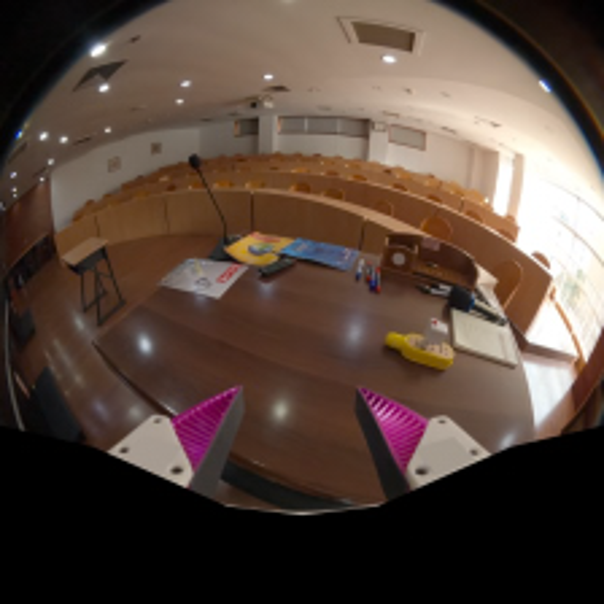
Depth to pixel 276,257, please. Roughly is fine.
Roughly 89 cm from the viewpoint.
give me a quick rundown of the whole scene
The view is from a desk at the front of a lecture hall, looking out at curved rows of empty wooden seating. Some printed sheets, a black gooseneck microphone, a wooden organizer, pens or markers and a yellow item sit on the desk. Bright light comes through big windows on the right.
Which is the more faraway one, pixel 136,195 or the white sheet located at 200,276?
Pixel 136,195 is the farther one.
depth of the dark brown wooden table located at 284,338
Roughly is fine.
The depth is 56 cm.
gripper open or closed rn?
It's open, with a clear gap between the two fingers.
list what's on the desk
Printed sheets, a gooseneck microphone, some pens or markers, a wooden organizer, a yellow item and a pale rectangular pad or tray.
